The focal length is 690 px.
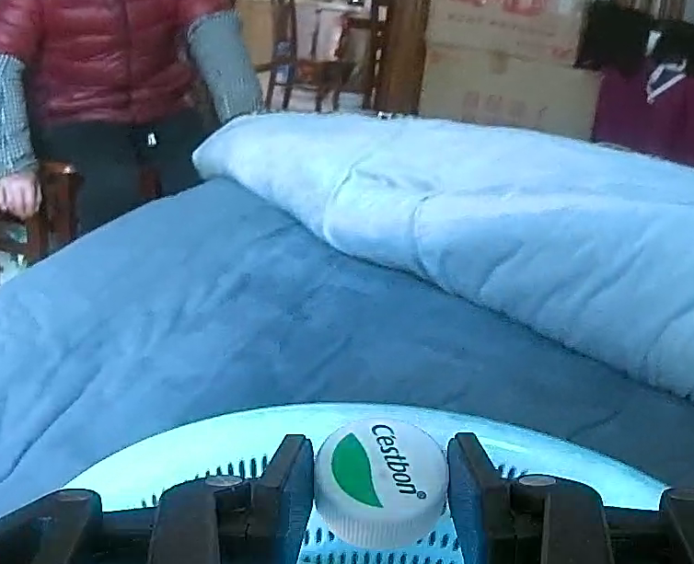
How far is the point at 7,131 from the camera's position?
1.265 m

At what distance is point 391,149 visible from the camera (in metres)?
0.950

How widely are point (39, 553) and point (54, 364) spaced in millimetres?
546

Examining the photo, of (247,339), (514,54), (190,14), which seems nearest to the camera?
(247,339)

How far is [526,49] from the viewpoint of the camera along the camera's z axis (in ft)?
5.237

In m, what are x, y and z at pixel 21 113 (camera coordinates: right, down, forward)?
(-0.681, -0.350, 1.288)

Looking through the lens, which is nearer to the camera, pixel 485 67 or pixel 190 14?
pixel 190 14

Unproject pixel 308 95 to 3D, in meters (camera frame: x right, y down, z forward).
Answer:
(-0.265, -1.271, 4.560)

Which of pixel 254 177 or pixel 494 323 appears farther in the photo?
pixel 254 177

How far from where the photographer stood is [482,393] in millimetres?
635

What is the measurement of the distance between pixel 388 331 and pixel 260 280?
0.172 m

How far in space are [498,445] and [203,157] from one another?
3.196 ft

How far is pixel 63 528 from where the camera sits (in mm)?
85

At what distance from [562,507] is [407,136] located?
0.911m

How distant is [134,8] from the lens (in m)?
1.343

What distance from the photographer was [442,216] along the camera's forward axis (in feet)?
2.596

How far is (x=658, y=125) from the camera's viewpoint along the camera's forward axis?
1.495m

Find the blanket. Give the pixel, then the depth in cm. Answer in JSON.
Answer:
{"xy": [204, 318], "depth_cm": 69.8}

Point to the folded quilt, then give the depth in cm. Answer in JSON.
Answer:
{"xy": [600, 254], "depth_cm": 69.0}
